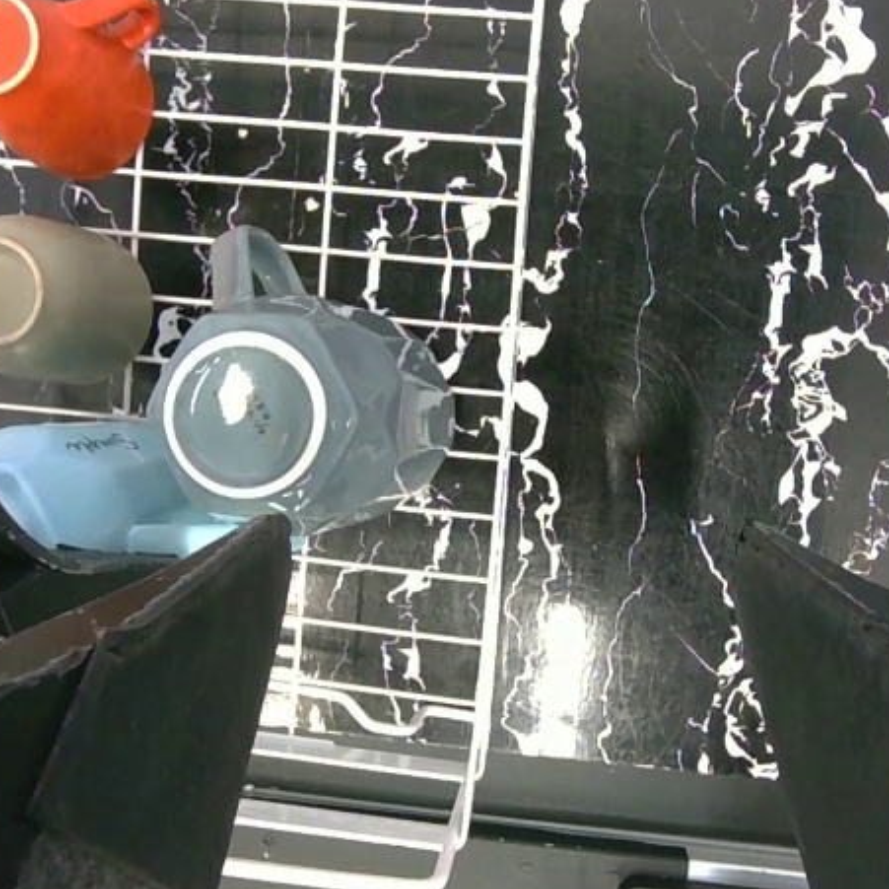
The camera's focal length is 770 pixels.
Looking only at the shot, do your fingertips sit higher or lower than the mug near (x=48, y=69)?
lower
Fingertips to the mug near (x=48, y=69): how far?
approx. 261 mm
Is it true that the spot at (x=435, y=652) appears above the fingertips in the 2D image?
no
